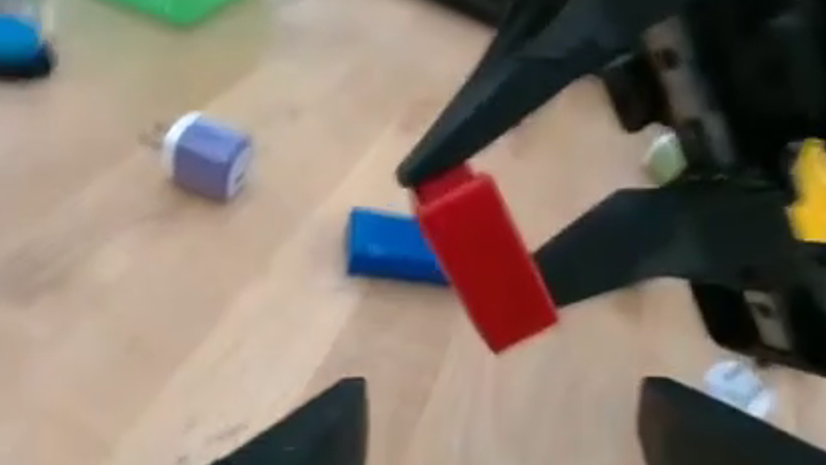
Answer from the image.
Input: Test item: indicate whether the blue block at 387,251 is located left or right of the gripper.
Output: Left
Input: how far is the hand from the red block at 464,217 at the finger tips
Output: 3.4 centimetres
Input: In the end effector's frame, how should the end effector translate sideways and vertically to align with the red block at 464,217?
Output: Left: 0.6 centimetres and up: 2.6 centimetres
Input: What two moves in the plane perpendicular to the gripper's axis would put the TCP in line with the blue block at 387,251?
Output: Left: 3.6 centimetres and down: 3.7 centimetres
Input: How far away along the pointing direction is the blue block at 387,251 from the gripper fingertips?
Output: 20.6 centimetres
